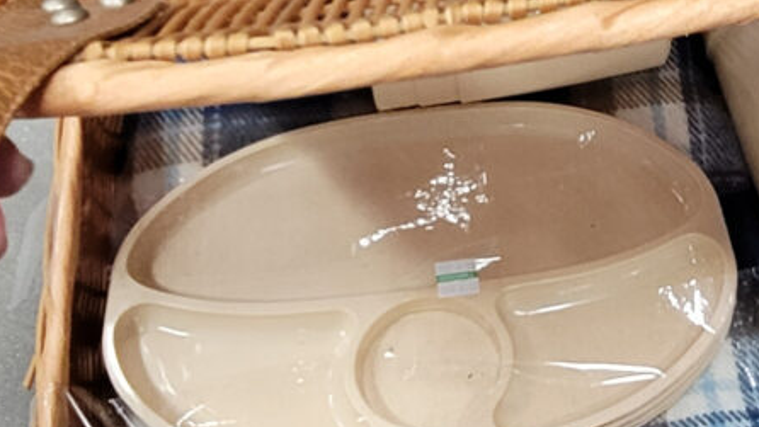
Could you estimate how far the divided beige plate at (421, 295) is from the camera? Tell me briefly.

The distance between the lens and the divided beige plate at (421, 295) is 63.9 cm.

